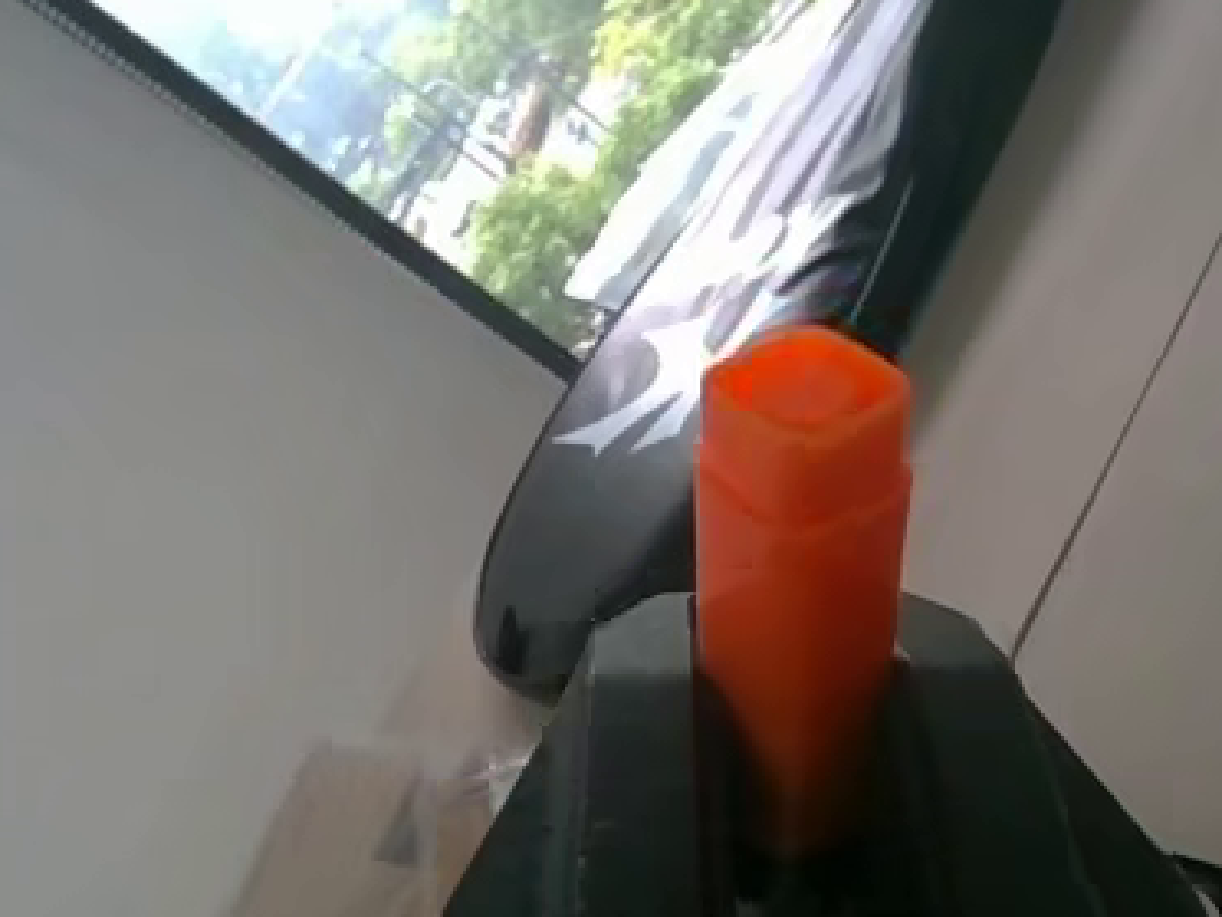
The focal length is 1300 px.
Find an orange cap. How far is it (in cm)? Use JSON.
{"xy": [803, 474], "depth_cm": 6.8}
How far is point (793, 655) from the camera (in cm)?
7.4
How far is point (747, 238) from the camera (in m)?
0.412
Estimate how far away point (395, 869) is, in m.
0.375
